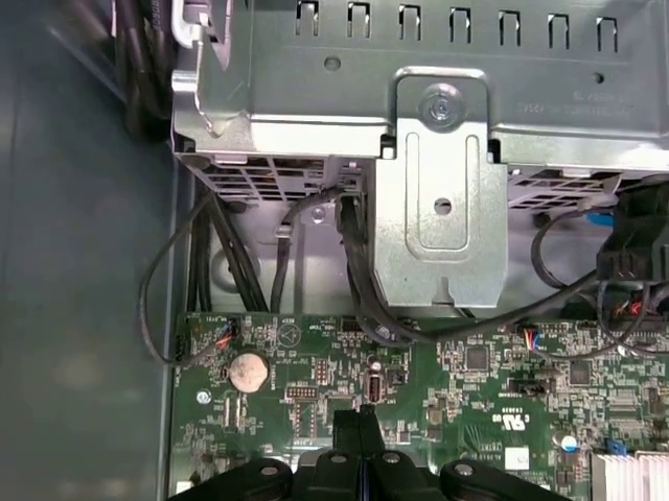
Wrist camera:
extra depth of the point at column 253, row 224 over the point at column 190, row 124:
96 millimetres
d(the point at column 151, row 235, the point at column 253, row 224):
65 millimetres
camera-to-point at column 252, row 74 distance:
148 millimetres
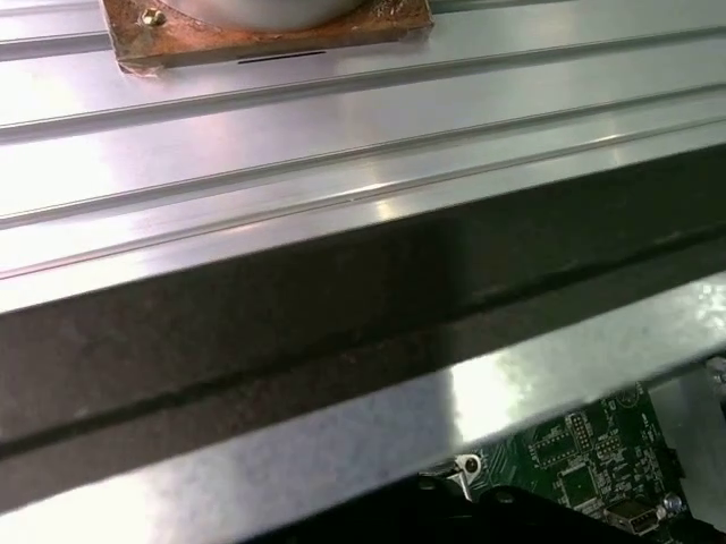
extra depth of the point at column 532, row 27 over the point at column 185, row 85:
49 millimetres
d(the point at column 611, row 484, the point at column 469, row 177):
156 millimetres
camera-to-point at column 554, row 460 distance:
193 millimetres
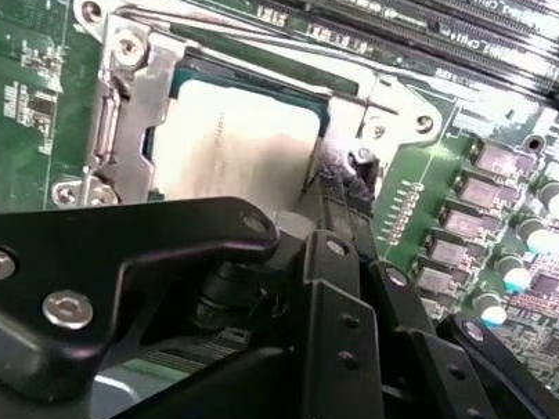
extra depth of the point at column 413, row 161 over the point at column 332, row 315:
70 millimetres
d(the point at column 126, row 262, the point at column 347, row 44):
89 millimetres
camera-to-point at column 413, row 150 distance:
158 millimetres
